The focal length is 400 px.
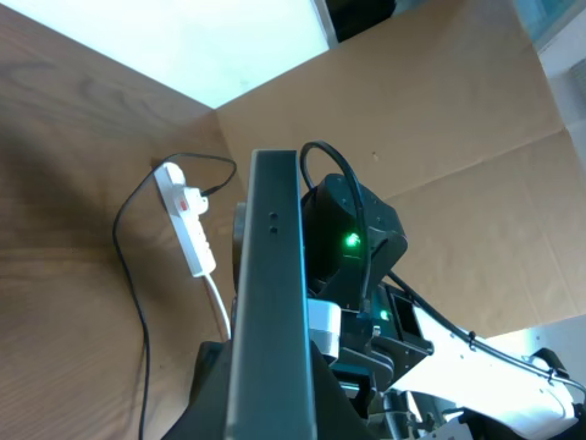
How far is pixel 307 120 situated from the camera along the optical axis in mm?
1066

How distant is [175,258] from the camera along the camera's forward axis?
2.173 feet

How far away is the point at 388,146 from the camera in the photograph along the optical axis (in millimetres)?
1014

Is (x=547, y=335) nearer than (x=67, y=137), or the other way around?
(x=67, y=137)

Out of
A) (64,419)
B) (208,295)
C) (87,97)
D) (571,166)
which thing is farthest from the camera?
(571,166)

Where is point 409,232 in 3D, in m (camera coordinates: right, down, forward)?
(0.293, 0.032, 1.008)

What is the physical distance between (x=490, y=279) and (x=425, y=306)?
28.40 inches

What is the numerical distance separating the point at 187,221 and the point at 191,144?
0.907ft

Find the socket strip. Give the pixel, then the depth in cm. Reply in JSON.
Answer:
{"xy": [193, 226], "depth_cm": 70.2}

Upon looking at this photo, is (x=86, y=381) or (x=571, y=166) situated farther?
(x=571, y=166)

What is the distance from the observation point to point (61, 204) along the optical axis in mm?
464

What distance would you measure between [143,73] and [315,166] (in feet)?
1.563

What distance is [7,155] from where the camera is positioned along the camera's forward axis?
0.418m

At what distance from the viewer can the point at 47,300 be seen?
0.399 metres

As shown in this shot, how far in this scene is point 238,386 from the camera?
0.065 m

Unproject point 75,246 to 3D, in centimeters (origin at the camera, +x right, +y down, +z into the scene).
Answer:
(-25.9, 3.1, 46.1)

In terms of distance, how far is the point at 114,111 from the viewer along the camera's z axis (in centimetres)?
64.9

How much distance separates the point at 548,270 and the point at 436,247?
252 mm
